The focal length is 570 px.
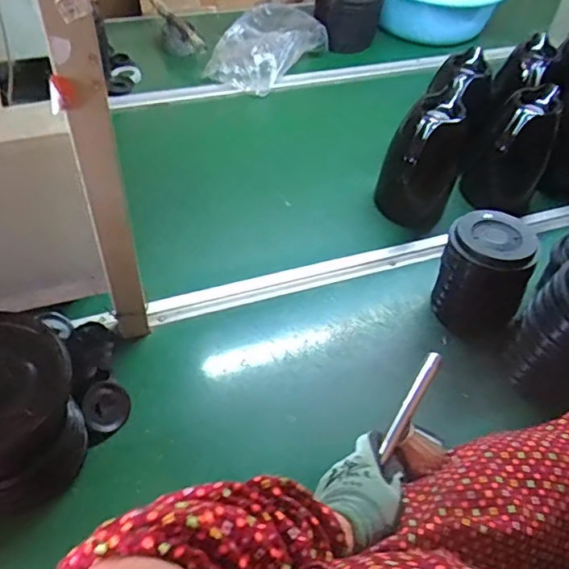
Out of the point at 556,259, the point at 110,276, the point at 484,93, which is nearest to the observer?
the point at 110,276

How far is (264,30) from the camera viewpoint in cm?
137.6

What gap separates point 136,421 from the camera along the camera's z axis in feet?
2.38

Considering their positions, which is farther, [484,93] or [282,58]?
[282,58]

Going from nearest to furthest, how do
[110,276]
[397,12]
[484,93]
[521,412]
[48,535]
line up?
[48,535], [110,276], [521,412], [484,93], [397,12]

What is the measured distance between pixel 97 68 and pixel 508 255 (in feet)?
1.85

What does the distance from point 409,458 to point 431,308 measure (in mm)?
340

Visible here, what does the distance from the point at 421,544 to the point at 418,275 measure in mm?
530

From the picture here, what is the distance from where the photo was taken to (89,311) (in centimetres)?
80.0

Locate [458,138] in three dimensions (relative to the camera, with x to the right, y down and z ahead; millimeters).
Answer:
(285, -239, 925)

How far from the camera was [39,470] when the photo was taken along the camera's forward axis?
635 millimetres

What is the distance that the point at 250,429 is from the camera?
29.75 inches

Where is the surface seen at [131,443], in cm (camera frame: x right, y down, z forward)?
(-19.0, 19.8, 70.5)

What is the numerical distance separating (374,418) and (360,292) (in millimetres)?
217

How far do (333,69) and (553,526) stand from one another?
113.0cm

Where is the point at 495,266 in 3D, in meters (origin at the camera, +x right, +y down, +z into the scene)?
(0.284, -0.024, 0.763)

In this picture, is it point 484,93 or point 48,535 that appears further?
point 484,93

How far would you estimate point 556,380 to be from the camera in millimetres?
880

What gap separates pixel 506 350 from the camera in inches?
32.65

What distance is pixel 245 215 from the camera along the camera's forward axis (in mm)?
1112

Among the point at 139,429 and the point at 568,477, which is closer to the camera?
the point at 568,477

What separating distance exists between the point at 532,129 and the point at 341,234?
0.39 meters

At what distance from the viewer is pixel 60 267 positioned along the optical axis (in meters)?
0.72
